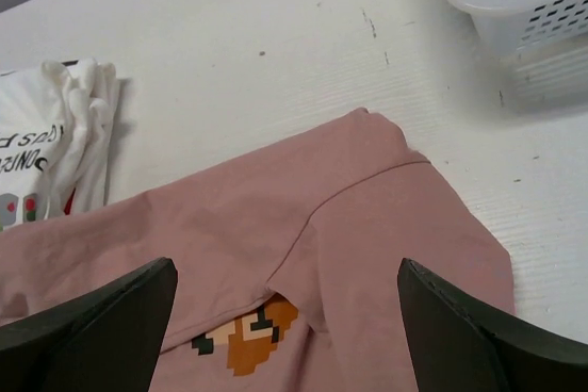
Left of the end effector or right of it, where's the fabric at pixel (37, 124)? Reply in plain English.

To grasp the fabric at pixel (37, 124), the jaws have to slide left.

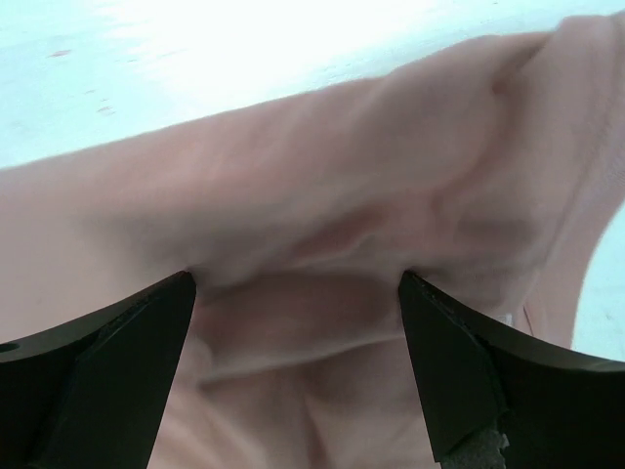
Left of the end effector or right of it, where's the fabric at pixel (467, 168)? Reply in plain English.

To grasp the fabric at pixel (467, 168), the jaws have to slide right.

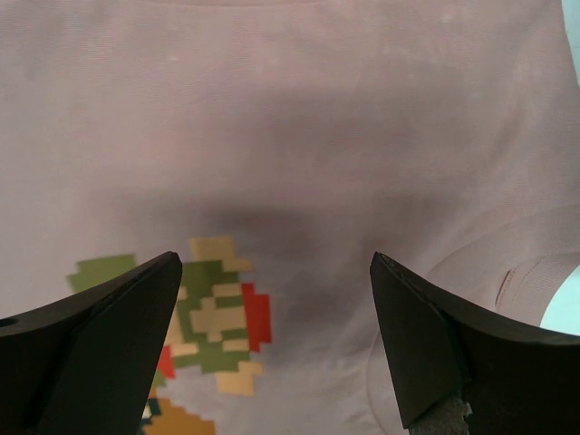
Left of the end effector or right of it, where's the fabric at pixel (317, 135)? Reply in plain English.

To grasp the fabric at pixel (317, 135), the jaws have to slide right.

